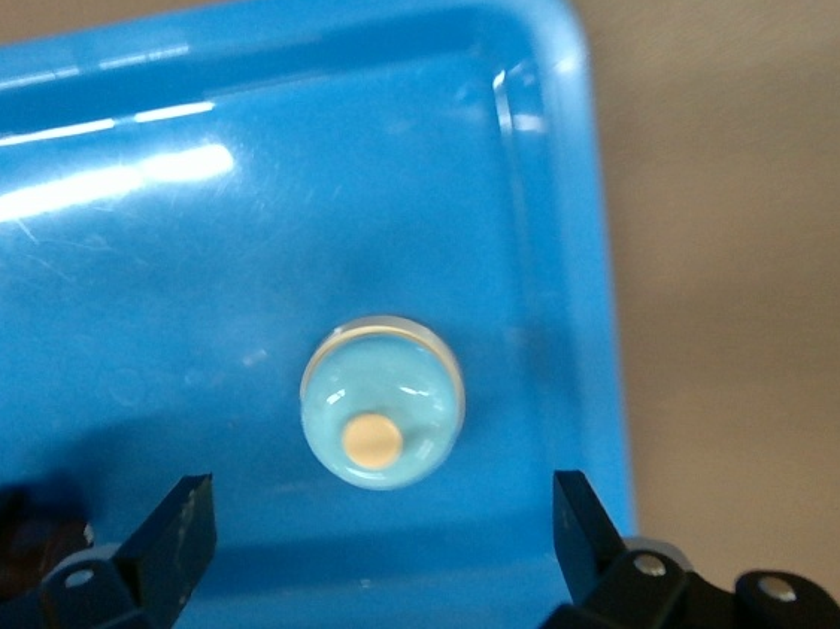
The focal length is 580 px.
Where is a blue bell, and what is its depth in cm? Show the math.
Position in the image: (384, 422)
Endpoints: (302, 402), (463, 402)
Apparent span = 463 − 302 = 161 px
Physical span ≈ 6.0 cm
Depth = focal length × physical span / apparent span = 580 × 6.0 / 161 = 21.6 cm
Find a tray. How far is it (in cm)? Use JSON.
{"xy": [121, 273], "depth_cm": 23.6}
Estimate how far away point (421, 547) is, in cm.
25.8
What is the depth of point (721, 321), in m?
0.23
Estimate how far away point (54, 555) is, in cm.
22.7
